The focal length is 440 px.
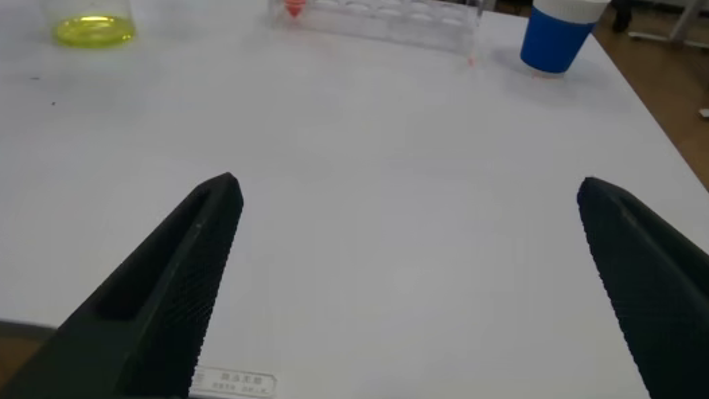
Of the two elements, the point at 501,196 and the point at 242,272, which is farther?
the point at 501,196

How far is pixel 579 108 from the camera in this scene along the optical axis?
0.453 m

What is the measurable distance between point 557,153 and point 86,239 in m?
0.372

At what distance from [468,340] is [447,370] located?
0.024 meters

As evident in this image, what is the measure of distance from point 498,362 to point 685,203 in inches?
9.80

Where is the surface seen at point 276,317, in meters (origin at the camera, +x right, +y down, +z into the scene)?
(-0.043, 0.066, 0.244)

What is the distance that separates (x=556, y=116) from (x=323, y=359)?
1.144 ft

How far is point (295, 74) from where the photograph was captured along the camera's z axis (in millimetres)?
445

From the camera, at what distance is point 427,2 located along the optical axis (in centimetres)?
56.0

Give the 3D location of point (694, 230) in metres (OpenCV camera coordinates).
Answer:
(0.271, 0.025, 0.330)

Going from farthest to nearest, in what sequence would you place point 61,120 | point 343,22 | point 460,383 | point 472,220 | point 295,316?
point 343,22
point 61,120
point 472,220
point 295,316
point 460,383

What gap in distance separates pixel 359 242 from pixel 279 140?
0.124 m

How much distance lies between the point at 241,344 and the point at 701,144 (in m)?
2.276

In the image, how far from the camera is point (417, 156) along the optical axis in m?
0.364

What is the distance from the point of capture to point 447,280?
0.273 metres

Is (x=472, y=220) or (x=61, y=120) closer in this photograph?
(x=472, y=220)

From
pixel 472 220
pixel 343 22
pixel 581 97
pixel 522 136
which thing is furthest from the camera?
pixel 343 22

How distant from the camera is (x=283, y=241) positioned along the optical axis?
0.933ft

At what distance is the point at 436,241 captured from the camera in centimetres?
29.7

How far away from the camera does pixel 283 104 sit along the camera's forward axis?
403 mm

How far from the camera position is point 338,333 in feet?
0.785

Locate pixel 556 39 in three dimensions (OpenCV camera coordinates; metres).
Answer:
(0.220, -0.174, 0.465)

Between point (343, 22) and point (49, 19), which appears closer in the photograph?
point (49, 19)
